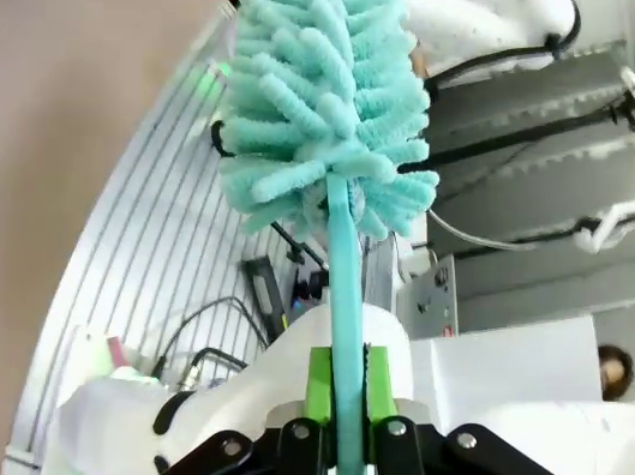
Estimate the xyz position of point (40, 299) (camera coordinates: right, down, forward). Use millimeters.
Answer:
(-243, 49, 323)

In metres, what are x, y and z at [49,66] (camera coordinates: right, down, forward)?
(-0.276, -0.180, 0.365)

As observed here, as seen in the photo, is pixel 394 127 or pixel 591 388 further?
pixel 591 388

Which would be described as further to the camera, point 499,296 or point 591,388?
point 499,296

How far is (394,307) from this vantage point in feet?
3.597

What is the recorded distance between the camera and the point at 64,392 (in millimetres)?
432

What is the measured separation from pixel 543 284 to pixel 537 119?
60.42 inches

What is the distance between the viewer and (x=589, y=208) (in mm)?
2529

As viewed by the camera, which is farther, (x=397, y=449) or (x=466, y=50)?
(x=466, y=50)

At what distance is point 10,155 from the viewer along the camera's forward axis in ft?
1.046

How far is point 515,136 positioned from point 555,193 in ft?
8.610

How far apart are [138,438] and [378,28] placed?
39.6cm

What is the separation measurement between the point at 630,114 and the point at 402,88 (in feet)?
1.592

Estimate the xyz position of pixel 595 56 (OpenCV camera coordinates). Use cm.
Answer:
(252.4, -172.8, 318.9)

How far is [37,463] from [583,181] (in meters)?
3.227

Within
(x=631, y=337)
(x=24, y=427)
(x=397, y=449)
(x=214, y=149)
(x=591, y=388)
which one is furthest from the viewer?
(x=631, y=337)

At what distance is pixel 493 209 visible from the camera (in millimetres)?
2958

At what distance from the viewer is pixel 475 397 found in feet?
1.856

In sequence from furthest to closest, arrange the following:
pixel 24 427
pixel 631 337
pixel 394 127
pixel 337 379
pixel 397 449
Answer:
pixel 631 337, pixel 24 427, pixel 394 127, pixel 337 379, pixel 397 449

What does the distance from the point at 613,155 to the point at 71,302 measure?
3.316 m

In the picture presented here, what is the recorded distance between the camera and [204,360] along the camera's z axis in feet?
2.099

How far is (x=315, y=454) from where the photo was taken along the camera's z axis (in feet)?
0.286

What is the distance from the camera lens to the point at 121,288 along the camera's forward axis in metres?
0.559
